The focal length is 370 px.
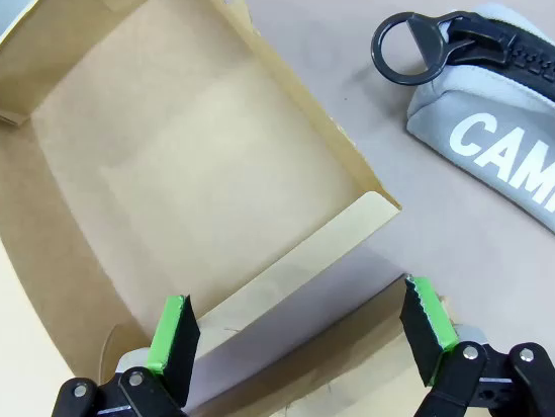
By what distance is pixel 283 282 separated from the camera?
0.155 meters

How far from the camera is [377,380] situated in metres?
0.162

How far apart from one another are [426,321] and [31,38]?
0.299 meters

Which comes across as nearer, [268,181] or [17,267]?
[17,267]

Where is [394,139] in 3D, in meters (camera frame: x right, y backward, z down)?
(0.080, -0.239, -0.047)

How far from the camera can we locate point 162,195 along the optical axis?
258mm

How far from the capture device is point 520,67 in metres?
0.159

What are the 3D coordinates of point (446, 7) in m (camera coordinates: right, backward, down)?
(0.134, -0.238, -0.158)

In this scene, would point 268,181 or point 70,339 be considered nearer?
point 70,339

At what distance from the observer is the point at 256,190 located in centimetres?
25.0

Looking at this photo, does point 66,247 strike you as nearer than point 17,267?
No

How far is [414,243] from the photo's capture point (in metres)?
0.234

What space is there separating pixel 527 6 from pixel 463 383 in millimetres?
316

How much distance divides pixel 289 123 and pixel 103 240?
16.7cm

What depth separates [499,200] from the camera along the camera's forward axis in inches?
8.98

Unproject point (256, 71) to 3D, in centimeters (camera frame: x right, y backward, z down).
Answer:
(-1.5, -25.2, -9.9)

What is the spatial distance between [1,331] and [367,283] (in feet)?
1.099

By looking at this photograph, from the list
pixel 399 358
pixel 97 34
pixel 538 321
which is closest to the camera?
pixel 399 358

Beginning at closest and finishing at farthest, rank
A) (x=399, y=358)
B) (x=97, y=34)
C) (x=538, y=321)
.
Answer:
1. (x=399, y=358)
2. (x=538, y=321)
3. (x=97, y=34)

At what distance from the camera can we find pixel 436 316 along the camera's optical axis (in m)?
0.104

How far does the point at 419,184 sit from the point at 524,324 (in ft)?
0.447

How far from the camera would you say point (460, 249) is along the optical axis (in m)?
0.230

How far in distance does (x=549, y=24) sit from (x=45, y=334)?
0.438 metres
